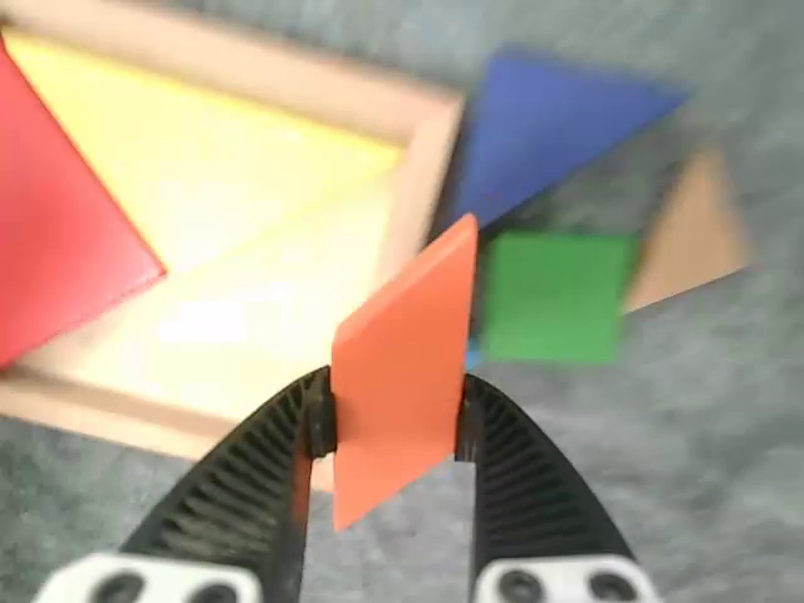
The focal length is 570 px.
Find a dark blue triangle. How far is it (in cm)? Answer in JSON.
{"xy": [540, 132], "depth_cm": 14.7}
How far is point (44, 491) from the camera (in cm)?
20.2
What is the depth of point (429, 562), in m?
0.21
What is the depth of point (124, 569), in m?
0.07
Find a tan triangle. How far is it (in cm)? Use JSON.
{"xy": [691, 245], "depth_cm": 15.4}
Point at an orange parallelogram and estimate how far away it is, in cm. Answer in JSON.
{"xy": [400, 364], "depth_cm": 11.6}
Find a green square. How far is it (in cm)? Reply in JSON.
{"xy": [553, 295], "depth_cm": 15.8}
